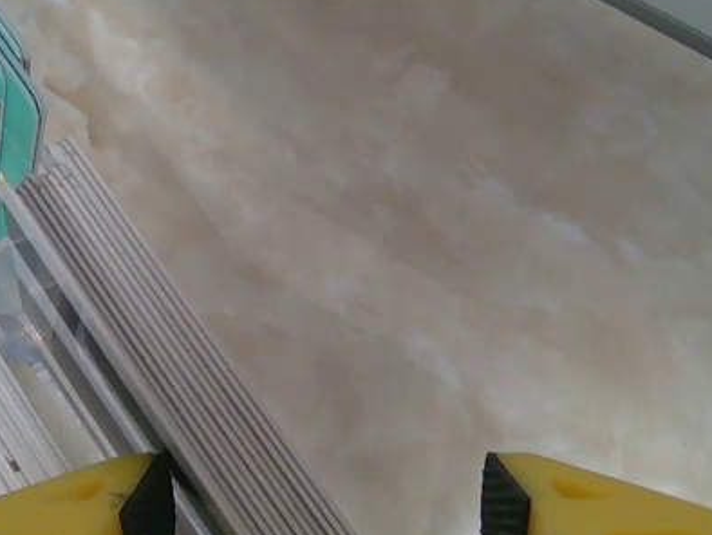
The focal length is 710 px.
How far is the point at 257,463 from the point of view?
9.7 cm

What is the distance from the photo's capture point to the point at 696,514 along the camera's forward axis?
75 millimetres

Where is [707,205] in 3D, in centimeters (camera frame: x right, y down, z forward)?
(10.1, -1.8, 20.7)

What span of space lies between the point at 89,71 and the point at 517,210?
5.35 inches

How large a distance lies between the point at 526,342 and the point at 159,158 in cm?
11.8

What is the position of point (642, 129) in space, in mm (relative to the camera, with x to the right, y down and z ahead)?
(84, -41, 210)

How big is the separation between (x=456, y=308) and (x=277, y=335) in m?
0.05

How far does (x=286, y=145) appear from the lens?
8.22 inches

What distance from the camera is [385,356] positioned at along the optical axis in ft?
0.66

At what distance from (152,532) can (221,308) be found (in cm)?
11.8

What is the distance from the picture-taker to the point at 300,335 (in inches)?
7.91

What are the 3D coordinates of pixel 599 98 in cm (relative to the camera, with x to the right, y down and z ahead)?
(7.2, -5.1, 21.2)

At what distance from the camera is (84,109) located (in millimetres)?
210

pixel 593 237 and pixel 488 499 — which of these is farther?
pixel 593 237

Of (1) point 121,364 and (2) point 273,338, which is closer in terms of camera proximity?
(1) point 121,364

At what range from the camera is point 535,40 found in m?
0.21

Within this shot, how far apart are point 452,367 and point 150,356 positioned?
0.381 feet

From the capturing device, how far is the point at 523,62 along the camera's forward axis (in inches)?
8.40

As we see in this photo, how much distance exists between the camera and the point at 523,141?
0.688 feet

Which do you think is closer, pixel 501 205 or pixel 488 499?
pixel 488 499
